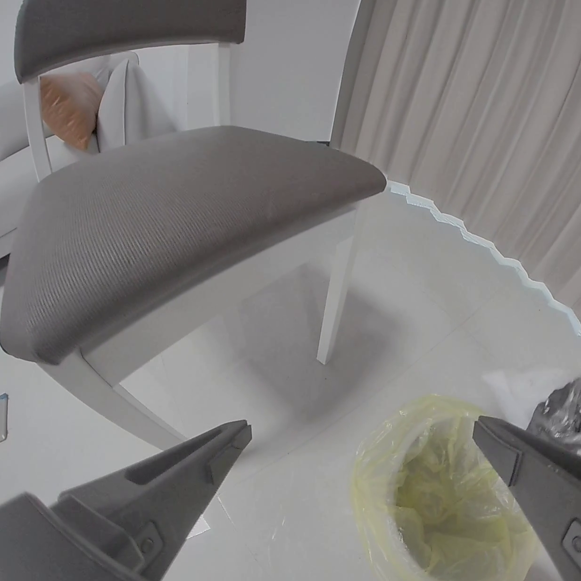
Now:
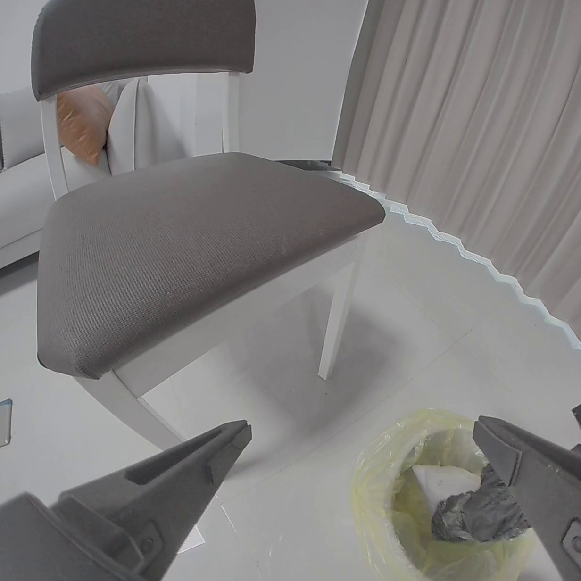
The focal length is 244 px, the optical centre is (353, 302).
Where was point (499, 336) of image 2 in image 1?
[502, 320]
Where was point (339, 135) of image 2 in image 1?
[337, 116]
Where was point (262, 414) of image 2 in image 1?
[260, 402]
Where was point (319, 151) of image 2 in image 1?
[316, 131]
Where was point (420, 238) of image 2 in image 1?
[422, 220]
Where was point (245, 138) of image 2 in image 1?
[240, 120]
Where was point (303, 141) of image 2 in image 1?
[300, 122]
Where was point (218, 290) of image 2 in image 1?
[190, 258]
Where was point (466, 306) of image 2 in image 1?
[469, 289]
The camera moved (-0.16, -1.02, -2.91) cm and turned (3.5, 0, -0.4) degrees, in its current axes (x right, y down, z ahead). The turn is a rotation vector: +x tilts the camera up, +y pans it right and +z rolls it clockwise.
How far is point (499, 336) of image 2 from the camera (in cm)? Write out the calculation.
Same point in image 1: (502, 320)
Lens distortion: too large to triangulate
Estimated depth ~ 86.5 cm
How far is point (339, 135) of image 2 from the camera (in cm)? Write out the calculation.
Same point in image 1: (337, 116)
Lens distortion: too large to triangulate
Estimated depth ~ 178.5 cm
